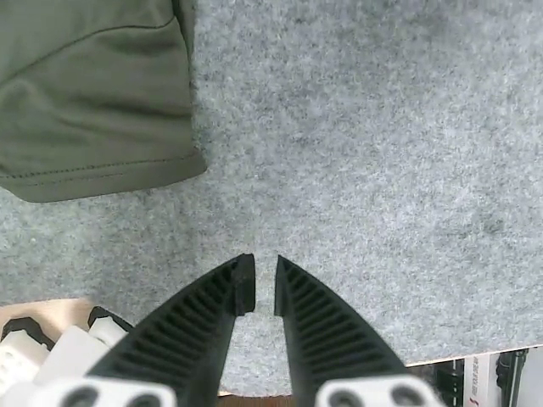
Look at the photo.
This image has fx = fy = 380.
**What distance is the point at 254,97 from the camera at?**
20.6cm

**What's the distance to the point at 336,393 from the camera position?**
7.4cm

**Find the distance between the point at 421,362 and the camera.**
27.6cm

